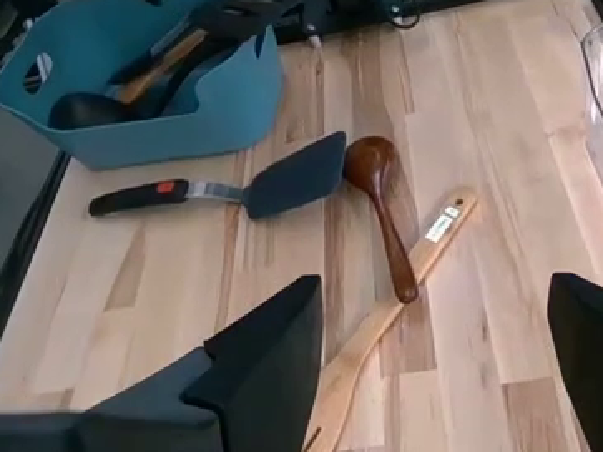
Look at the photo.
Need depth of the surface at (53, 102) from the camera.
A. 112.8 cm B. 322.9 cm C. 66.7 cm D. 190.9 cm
C
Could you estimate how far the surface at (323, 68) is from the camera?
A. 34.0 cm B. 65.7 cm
B
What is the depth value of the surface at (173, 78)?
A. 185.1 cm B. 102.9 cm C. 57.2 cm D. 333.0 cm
C
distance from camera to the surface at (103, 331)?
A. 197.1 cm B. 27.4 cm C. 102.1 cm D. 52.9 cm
D
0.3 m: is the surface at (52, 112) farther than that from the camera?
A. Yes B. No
A
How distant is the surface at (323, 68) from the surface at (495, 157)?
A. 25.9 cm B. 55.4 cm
A
